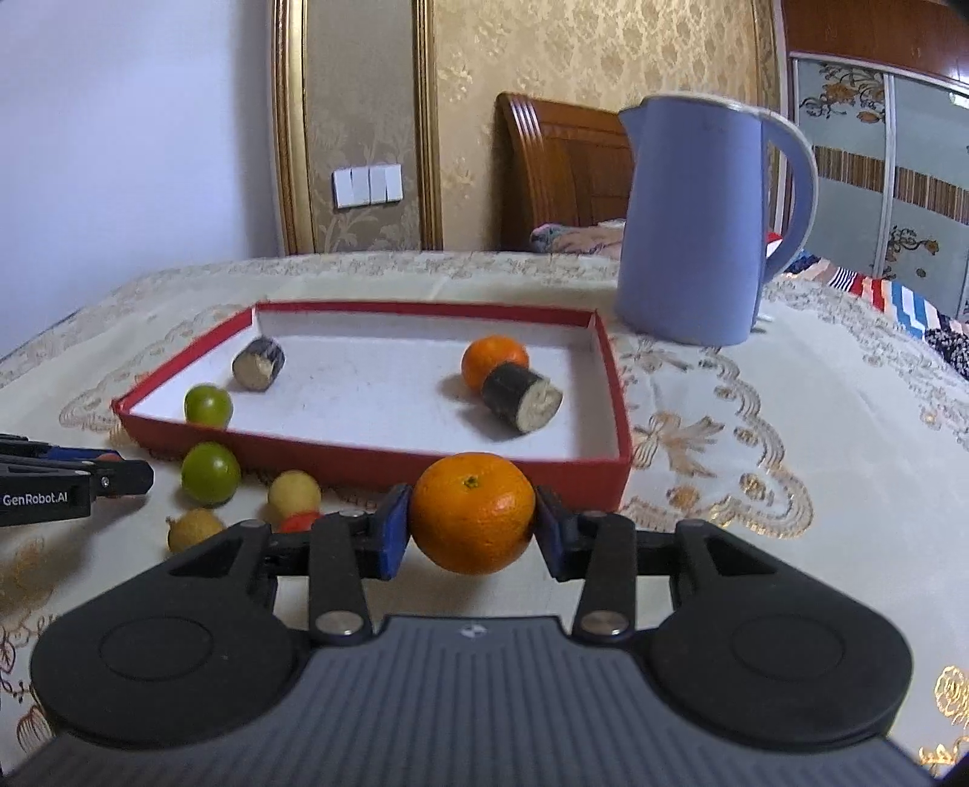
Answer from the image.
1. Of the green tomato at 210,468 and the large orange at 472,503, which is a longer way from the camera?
green tomato
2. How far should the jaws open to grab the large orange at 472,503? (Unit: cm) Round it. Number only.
3
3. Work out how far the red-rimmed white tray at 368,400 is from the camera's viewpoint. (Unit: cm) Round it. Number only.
30
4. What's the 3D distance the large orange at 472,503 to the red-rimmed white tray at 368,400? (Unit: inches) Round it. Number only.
8
